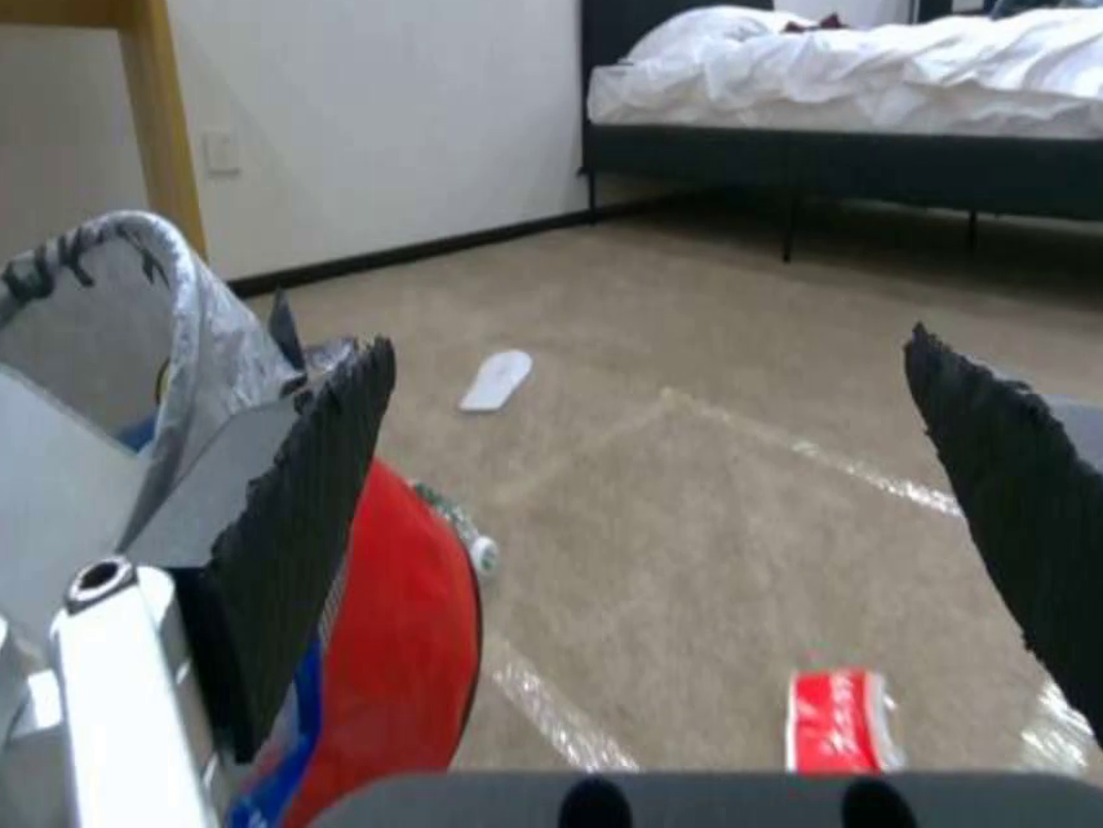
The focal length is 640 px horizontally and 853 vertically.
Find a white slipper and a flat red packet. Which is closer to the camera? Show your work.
White slipper: pixel (495, 381), depth ~ 130.3 cm
Flat red packet: pixel (840, 717), depth ~ 54.5 cm
Compare the depths: 54.5 < 130.3
Closer to the camera: flat red packet
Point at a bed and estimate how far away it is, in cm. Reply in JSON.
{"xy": [913, 91], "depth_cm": 174.4}
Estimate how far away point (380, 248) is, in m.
2.202
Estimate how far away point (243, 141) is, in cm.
186.2
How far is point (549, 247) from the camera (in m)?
2.422
